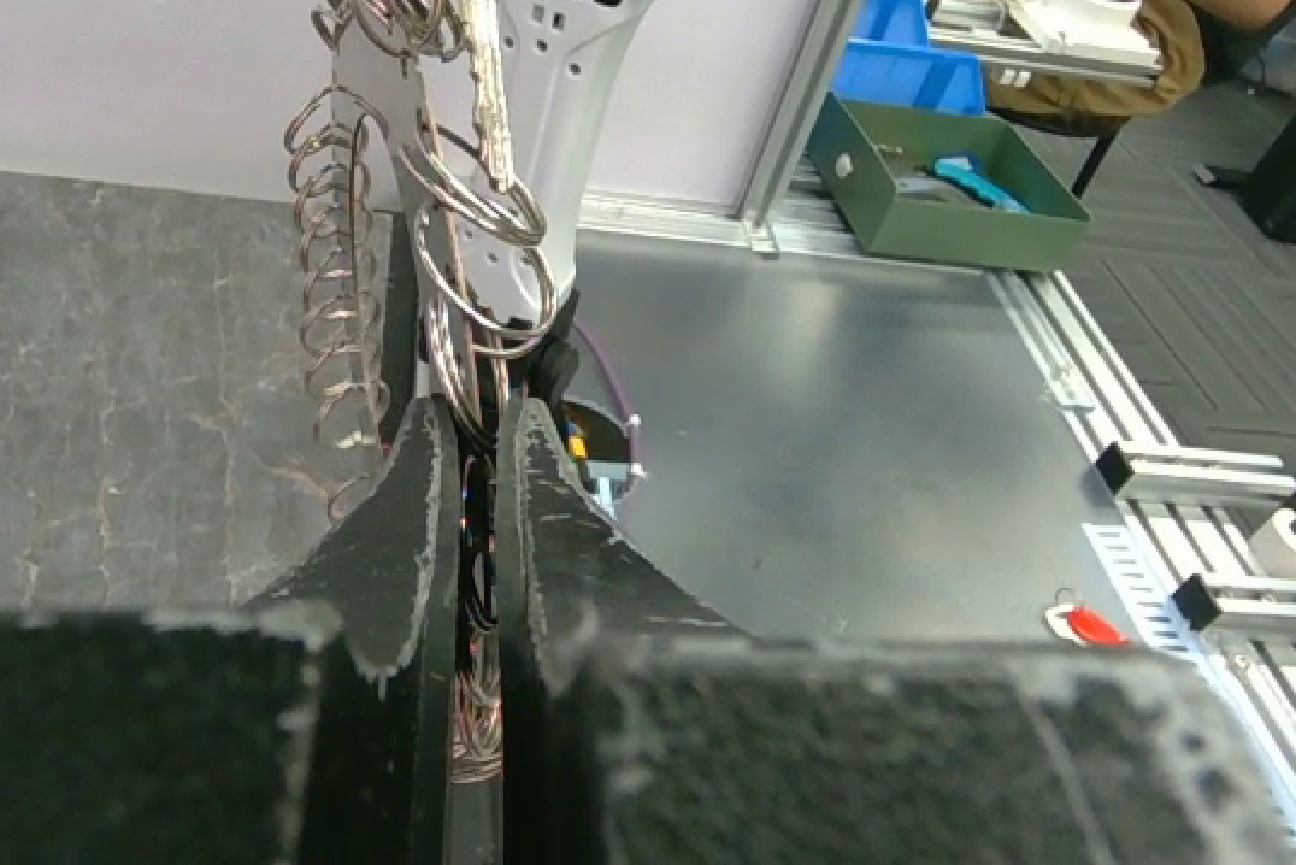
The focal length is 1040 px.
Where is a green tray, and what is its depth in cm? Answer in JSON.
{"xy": [858, 140], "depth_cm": 94.2}
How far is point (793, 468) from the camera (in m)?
0.72
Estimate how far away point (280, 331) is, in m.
0.74
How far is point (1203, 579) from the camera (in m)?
0.66
